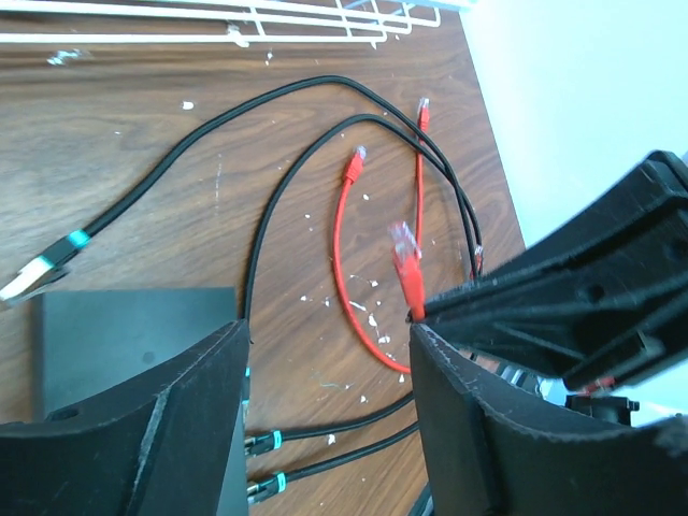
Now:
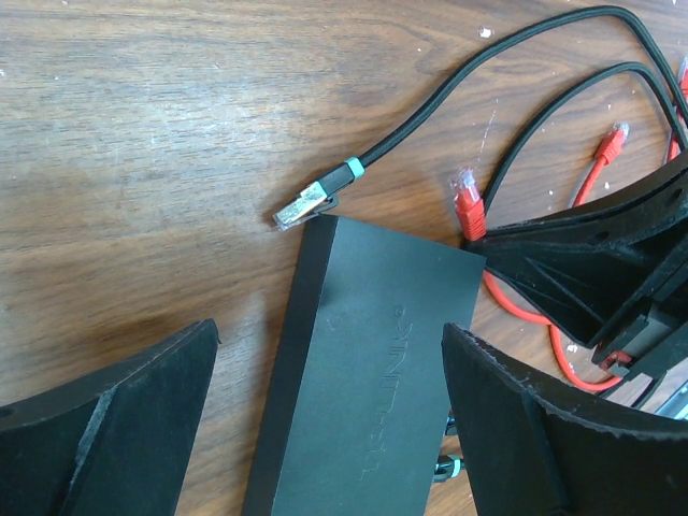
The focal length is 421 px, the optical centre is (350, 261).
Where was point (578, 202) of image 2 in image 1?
[338, 217]
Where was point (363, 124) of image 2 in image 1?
[73, 206]
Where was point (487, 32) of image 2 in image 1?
[189, 105]
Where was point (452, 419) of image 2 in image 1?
[260, 438]
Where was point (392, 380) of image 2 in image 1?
hidden
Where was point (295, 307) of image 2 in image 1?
[34, 387]
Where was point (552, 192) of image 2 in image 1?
[308, 216]
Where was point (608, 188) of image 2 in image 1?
[369, 199]
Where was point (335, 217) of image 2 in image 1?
[43, 294]
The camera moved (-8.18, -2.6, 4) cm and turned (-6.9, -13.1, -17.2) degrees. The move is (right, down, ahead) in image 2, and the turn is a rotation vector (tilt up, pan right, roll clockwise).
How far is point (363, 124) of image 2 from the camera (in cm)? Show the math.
Match in image 1: (73, 206)
Lens distortion: small
With the camera's turn undone = (73, 206) rotated by (6.9, 13.1, 17.2) degrees = (220, 102)
Parallax in x = 220 - 363 = -143 px
Pixels from centre = 220 - 350 = -130 px
Depth = (focal length * move right - pixels from centre * move ahead) / parallax = (421 * (-8.18) - (-130) * 4) / (-143) = (-3443.78 - (-520)) / (-143) = -2923.78 / (-143) = 20.4 cm
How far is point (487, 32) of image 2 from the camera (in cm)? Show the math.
Match in image 1: (189, 105)
Lens distortion: small
With the camera's turn undone = (189, 105) rotated by (6.9, 13.1, 17.2) degrees = (345, 26)
Parallax in x = 345 - 487 = -142 px
Pixels from centre = 345 - 350 = -5 px
Depth = (focal length * move right - pixels from centre * move ahead) / parallax = (421 * (-8.18) - (-5) * 4) / (-142) = (-3443.78 - (-20)) / (-142) = -3423.78 / (-142) = 24.1 cm
